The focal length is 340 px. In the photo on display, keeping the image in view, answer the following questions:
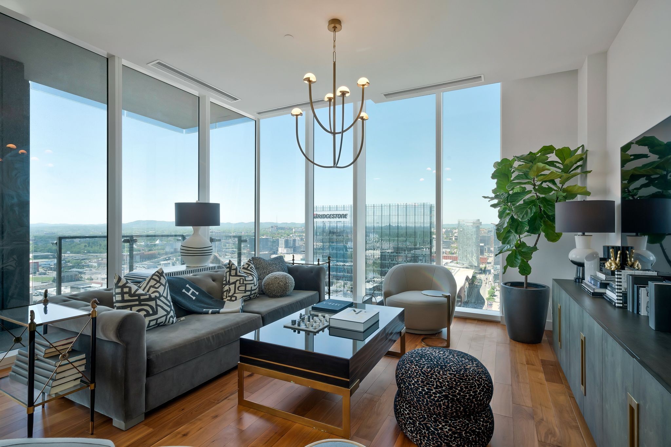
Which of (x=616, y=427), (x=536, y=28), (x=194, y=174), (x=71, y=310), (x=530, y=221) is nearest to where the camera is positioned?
(x=616, y=427)

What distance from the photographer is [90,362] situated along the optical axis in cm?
204

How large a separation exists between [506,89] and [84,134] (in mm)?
4597

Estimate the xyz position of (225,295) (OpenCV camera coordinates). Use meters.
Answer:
(-1.09, 0.71, 3.34)

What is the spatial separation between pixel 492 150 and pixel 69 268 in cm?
480

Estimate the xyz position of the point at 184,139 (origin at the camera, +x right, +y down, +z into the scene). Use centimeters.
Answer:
(-193, -106, 430)

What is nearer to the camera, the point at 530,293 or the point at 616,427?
the point at 616,427

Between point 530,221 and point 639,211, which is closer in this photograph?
point 639,211

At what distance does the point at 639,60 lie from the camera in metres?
2.42

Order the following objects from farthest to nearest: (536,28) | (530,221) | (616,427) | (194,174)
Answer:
1. (194,174)
2. (530,221)
3. (536,28)
4. (616,427)

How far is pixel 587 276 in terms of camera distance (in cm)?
282

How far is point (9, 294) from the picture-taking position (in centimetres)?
277

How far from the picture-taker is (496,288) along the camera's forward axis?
4277mm

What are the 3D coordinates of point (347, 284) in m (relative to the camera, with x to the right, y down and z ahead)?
(0.18, 0.94, 5.19)

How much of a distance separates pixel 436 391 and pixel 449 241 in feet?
9.87

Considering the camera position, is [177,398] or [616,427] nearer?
[616,427]

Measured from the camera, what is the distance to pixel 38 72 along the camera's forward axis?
9.61 ft

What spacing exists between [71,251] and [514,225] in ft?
14.1

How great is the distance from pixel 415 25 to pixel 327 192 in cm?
293

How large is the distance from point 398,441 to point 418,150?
3719 millimetres

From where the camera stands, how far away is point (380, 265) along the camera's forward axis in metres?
5.03

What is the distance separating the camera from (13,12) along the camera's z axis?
9.13 feet

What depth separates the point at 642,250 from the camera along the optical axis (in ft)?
7.41
